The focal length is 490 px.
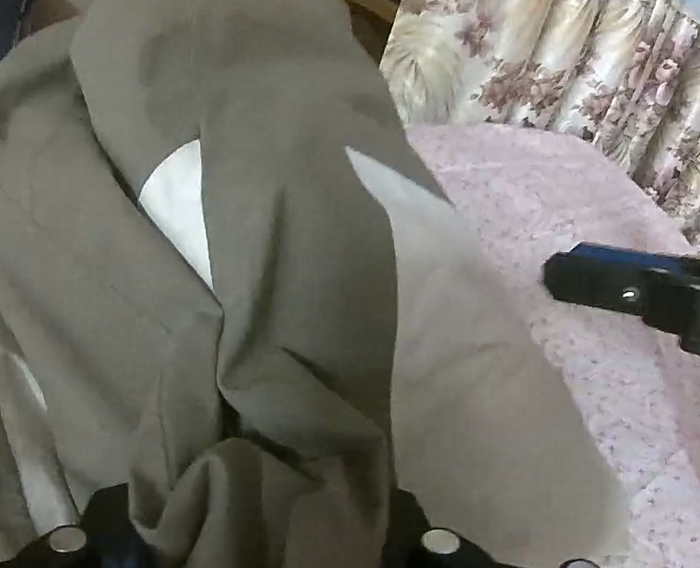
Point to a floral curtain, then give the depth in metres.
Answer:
(569, 58), 0.465 metres

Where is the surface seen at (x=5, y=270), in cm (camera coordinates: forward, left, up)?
(14.9, 12.6, 0.8)

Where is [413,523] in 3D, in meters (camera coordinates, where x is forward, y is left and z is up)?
(0.087, -0.014, -0.045)

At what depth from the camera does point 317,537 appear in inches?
3.57

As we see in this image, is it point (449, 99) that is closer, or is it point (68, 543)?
point (68, 543)

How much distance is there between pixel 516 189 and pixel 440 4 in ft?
0.694

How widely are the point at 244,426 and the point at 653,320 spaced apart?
14.6cm

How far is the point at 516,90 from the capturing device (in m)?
0.471

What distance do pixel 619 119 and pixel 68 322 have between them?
0.695 m

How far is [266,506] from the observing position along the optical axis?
0.318 feet

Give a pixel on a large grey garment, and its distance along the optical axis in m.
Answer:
[108,296], 0.140 m

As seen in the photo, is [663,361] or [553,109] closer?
[663,361]

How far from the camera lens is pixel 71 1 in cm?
175.6

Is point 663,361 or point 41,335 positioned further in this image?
point 663,361

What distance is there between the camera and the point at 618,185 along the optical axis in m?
0.494

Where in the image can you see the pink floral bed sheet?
[608,314]

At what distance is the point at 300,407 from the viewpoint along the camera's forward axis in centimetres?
11.4

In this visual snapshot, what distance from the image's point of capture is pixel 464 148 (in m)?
0.422

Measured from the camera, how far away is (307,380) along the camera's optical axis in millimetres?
117

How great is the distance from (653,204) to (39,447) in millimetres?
616
